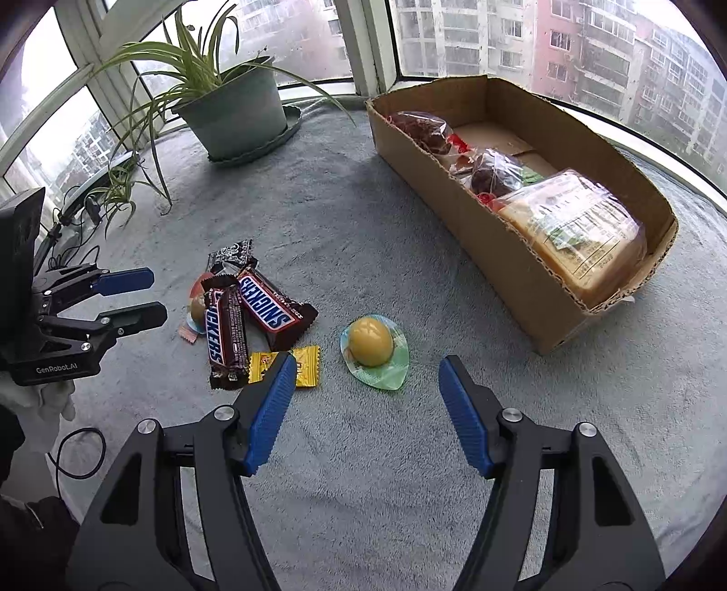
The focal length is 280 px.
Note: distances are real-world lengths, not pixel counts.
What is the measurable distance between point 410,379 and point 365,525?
9.4 cm

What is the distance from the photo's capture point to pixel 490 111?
0.26m

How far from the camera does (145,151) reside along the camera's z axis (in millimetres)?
539

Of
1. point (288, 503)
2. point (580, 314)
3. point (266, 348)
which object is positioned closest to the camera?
point (580, 314)

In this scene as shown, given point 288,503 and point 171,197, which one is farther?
point 171,197

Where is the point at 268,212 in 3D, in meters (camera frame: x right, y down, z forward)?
(-0.094, -0.074, 0.254)

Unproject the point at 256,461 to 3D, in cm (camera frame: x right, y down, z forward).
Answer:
(-3.0, 4.9, 6.3)

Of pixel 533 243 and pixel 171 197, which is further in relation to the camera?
pixel 171 197

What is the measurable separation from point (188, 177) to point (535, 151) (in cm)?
47.0

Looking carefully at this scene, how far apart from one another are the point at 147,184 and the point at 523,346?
60.0cm

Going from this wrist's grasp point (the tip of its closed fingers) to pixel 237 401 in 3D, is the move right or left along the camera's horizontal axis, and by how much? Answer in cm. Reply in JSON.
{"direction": "left", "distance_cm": 4.2}

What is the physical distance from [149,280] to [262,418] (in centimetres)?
19.2

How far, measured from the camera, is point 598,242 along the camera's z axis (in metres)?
0.12

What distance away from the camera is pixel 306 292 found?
0.20 meters

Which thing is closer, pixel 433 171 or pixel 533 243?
pixel 533 243

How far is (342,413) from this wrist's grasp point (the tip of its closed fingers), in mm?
46

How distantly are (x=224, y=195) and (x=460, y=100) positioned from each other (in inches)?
11.59

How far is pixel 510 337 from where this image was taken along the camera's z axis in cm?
15.6

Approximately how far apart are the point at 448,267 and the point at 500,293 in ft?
0.14

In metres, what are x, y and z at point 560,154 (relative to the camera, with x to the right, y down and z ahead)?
(0.195, -0.134, 0.206)

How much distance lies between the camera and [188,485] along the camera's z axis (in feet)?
0.44

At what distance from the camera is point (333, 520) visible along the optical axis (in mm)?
119

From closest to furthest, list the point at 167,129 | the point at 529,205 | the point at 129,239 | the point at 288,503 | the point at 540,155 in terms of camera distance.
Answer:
the point at 288,503
the point at 529,205
the point at 540,155
the point at 129,239
the point at 167,129

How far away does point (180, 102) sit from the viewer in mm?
244

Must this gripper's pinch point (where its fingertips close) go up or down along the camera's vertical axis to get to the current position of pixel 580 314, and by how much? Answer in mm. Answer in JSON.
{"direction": "up", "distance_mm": 24}

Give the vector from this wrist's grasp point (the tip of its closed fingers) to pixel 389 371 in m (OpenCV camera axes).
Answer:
(0.013, 0.012, 0.029)

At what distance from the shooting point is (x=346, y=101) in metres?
0.34
